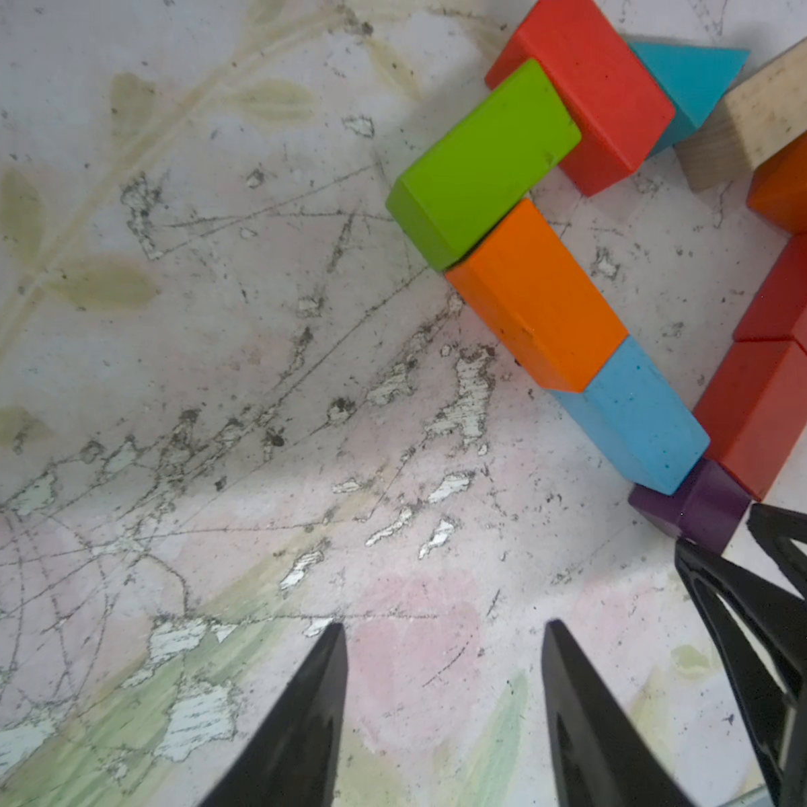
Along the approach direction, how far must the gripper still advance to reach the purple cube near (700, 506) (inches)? 3.1
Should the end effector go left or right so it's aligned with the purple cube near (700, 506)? right
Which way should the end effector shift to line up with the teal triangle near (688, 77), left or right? right
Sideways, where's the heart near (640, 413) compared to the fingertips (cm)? 7.3 to the right
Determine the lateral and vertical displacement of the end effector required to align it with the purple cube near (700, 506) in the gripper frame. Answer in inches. 4.0 to the right, 1.2 down
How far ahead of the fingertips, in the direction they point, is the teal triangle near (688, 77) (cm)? 13.1
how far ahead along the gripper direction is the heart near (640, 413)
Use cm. 8.6
